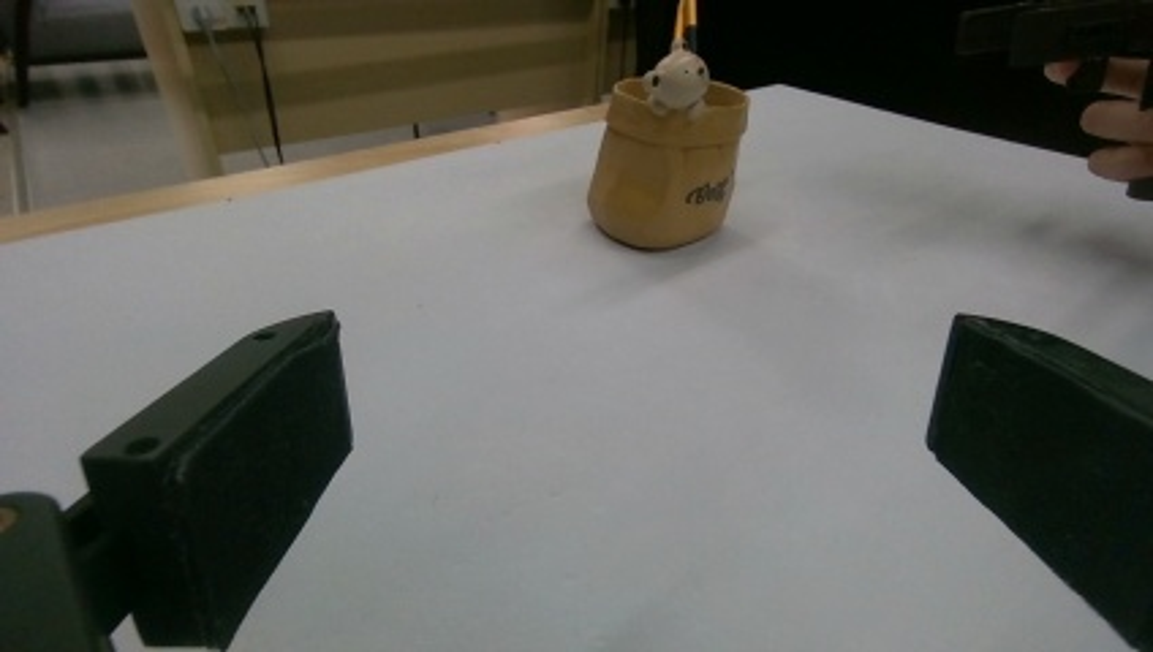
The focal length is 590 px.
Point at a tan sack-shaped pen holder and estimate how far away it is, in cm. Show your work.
Pixel: (667, 158)
Edges: (602, 147), (731, 178)
Size in pixels = √((731 - 602)² + (178 - 147)²) = 133 px
True size ≈ 7.3 cm
Distance from the camera = focal length × true size / size in pixels = 590 × 7.3 / 133 = 32.4 cm
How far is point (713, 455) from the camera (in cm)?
20.8
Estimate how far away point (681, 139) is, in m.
0.295
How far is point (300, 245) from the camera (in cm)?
31.9
